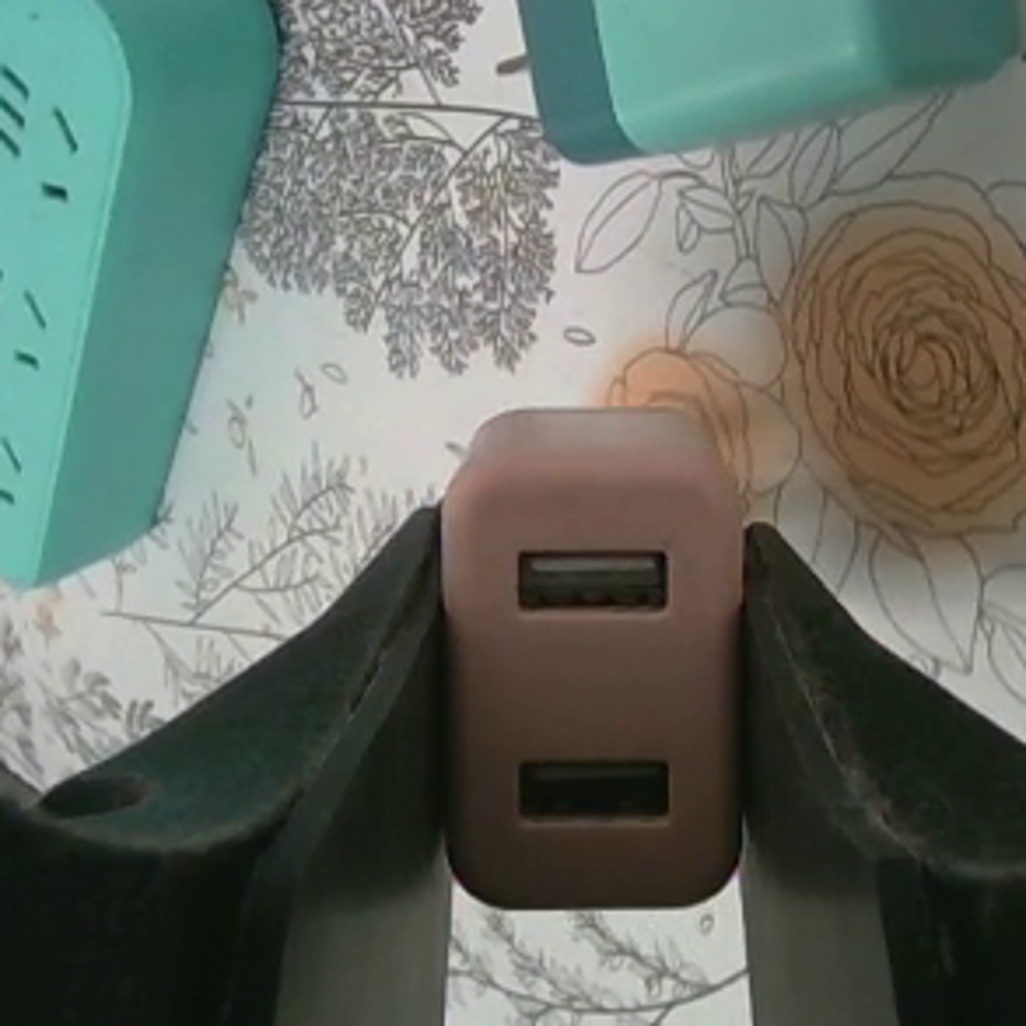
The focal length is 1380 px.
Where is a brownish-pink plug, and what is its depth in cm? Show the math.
Position in the image: (593, 520)
Opposite edges: (449, 660), (737, 660)
Size in pixels = 737 - 449 = 288 px
Actual size ≈ 2.5 cm
Depth = focal length × actual size / size in pixels = 1380 × 2.5 / 288 = 12.0 cm
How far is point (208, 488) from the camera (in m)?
0.29
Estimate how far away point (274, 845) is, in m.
0.07
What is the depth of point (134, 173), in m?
0.23
